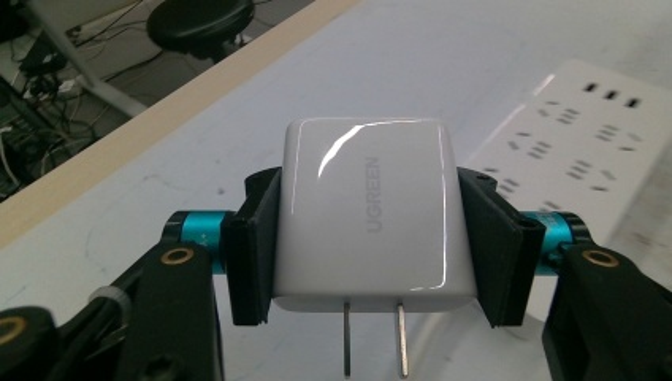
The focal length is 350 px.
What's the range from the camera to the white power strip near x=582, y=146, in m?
Estimated at 0.22 m.
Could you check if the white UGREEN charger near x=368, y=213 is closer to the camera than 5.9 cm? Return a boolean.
false
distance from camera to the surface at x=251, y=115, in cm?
31 cm, roughly.
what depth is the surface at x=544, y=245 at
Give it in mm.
It's 81 mm away.
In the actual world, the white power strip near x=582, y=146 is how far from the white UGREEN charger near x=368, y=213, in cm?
Around 20 cm, point to point.
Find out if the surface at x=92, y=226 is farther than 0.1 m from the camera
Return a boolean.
true
